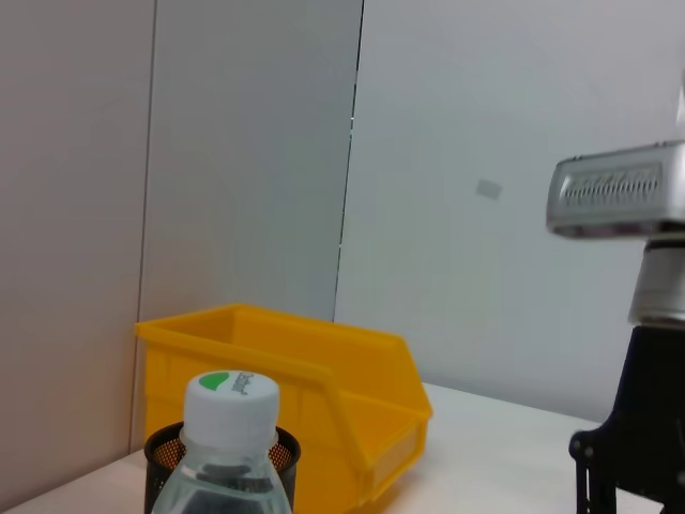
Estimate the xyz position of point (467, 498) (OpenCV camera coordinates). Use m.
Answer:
(0.109, 0.198, 0.546)

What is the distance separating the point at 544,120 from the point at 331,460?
1.756ft

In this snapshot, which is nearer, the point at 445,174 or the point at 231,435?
the point at 231,435

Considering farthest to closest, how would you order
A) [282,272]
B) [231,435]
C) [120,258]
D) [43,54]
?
[282,272] > [120,258] > [43,54] > [231,435]

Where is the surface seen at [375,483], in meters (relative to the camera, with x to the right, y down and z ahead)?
(0.028, 0.160, 0.468)

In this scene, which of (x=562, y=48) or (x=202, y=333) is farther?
(x=562, y=48)

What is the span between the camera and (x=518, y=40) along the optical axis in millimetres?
814

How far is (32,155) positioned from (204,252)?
216mm

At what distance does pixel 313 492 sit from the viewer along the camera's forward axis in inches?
18.85

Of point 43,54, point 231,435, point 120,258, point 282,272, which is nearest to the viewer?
point 231,435

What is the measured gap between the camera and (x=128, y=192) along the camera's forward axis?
21.15 inches

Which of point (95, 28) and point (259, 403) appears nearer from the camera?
point (259, 403)

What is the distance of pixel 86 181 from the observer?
0.49 meters

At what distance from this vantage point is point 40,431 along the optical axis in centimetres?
48.8

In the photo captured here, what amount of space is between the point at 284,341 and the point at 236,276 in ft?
0.37

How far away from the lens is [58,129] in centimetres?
46.7

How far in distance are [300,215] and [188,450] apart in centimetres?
60.5

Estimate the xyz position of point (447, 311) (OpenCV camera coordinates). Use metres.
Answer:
(0.152, 0.069, 0.880)

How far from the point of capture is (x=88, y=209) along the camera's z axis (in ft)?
1.64

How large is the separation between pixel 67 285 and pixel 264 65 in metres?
0.33

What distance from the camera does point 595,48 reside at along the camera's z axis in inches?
30.73

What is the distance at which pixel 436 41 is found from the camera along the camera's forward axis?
85.5cm

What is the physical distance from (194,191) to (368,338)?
21.4cm
